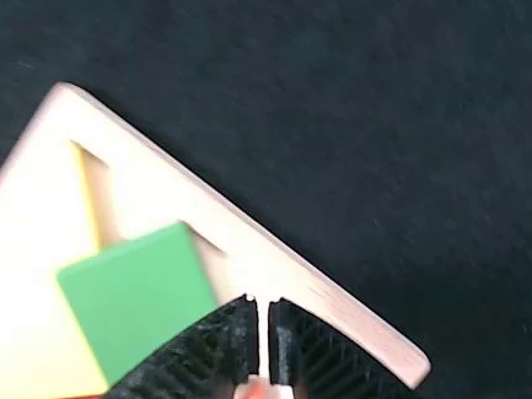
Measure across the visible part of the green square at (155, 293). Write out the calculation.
Actual span ≈ 3.8 cm
Edge pixels: (81, 329), (204, 270)
Span in the image = √((204 - 81)² + (329 - 270)²) = 136 px
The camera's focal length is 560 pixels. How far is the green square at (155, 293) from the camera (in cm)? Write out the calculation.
Distance from the camera = focal length · actual span / span in the image = 560 · 3.8 / 136 = 15.6 cm
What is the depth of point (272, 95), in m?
0.148
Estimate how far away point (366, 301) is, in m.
0.160
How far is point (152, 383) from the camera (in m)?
0.100
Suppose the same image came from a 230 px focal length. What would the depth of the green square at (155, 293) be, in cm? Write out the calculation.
Distance from the camera = focal length · actual span / span in the image = 230 · 3.8 / 136 = 6.4 cm
